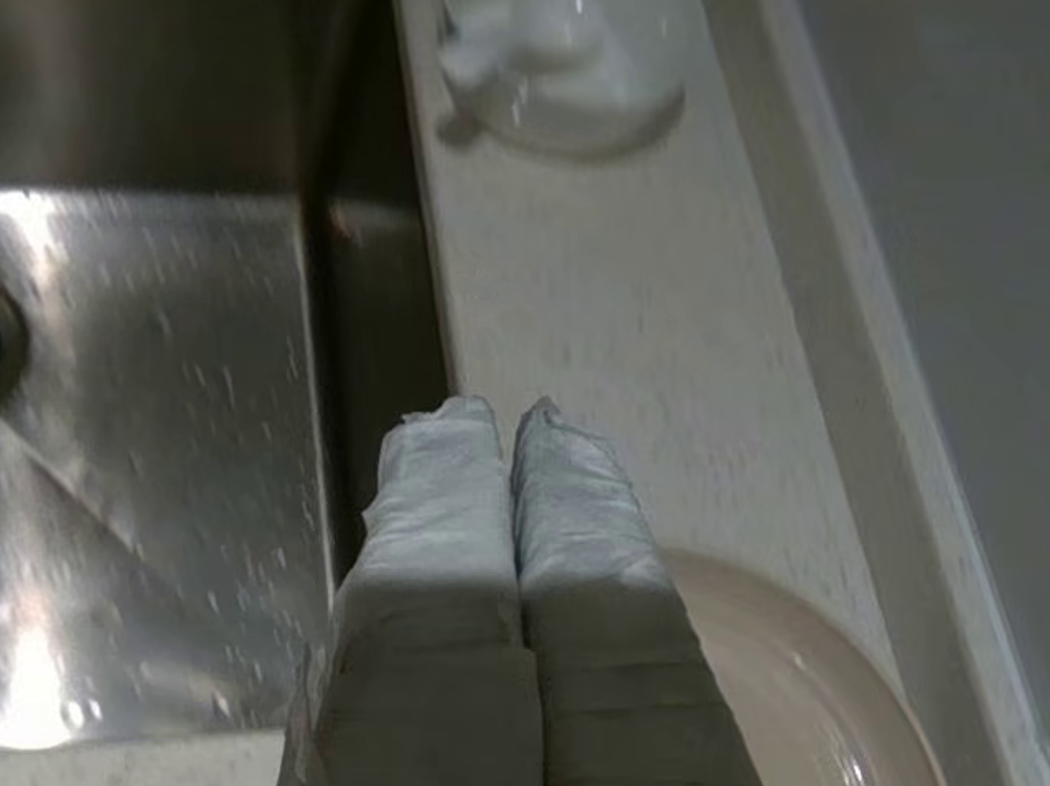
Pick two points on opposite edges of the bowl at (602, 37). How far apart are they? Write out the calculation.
Actual size ≈ 13.3 cm
Opposite edges: (437, 37), (709, 37)
Size in pixels = 709 − 437 = 272 px
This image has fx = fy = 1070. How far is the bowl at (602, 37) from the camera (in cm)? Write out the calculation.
Depth = focal length × actual size ÷ size in pixels = 1070 × 13.3 ÷ 272 = 52.3 cm
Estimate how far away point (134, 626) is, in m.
0.581
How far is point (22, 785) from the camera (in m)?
0.337
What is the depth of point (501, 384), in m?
0.428
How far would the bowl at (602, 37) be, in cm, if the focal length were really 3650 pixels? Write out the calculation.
Depth = focal length × actual size ÷ size in pixels = 3650 × 13.3 ÷ 272 = 178.5 cm
